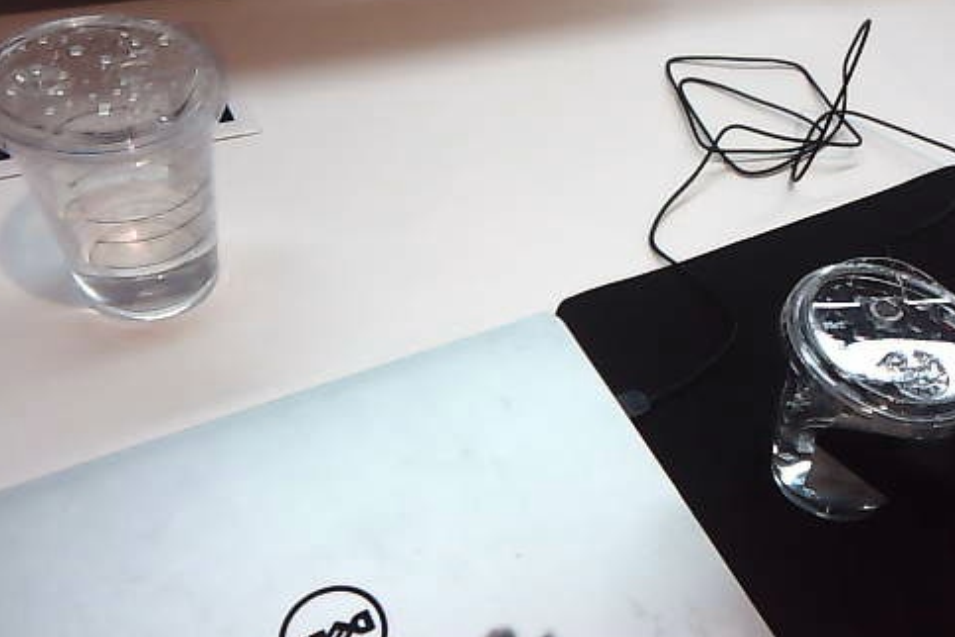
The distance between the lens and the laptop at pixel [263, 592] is 358 mm.
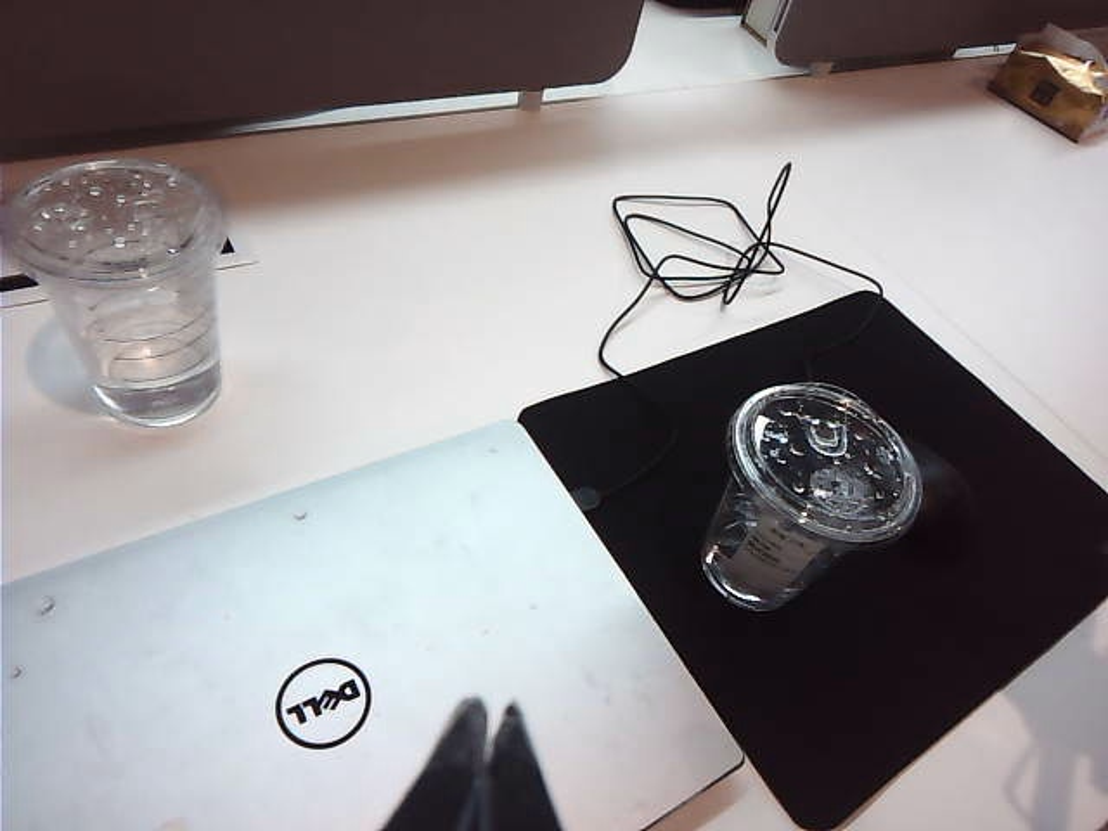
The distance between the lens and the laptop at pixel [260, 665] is 357 mm.
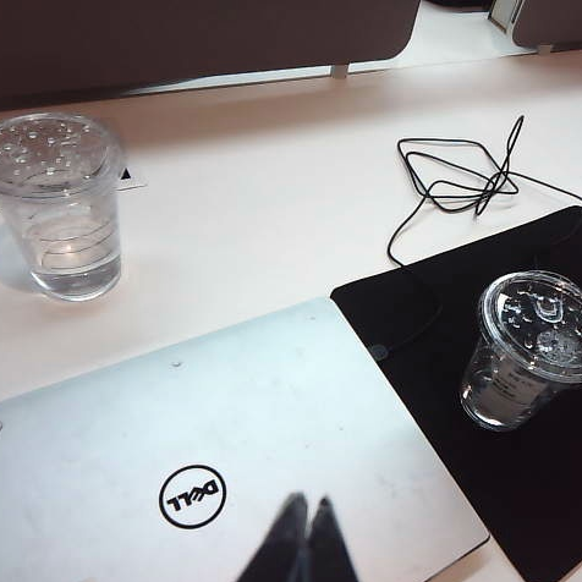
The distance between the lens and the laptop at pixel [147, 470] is 357 mm.
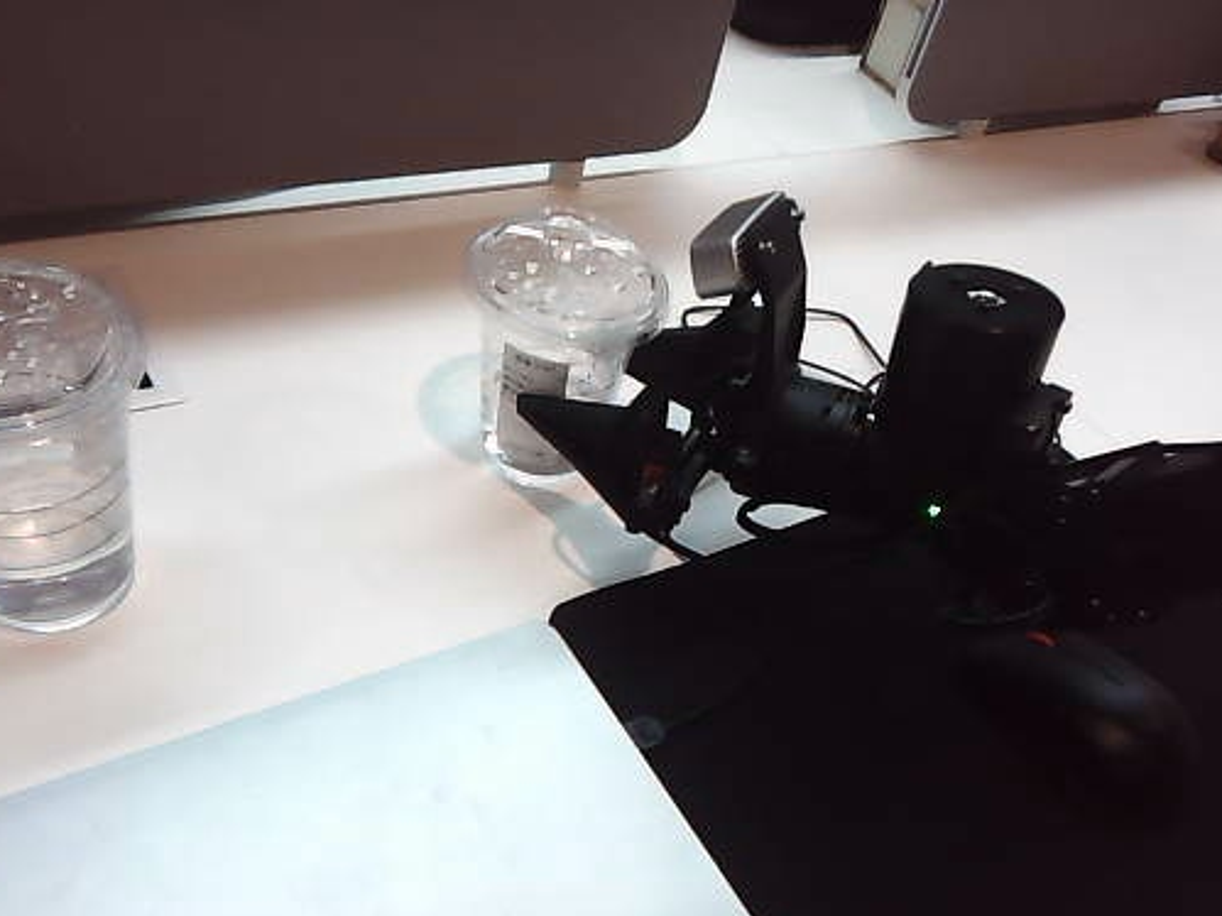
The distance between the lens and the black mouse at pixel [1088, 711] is 500 mm.
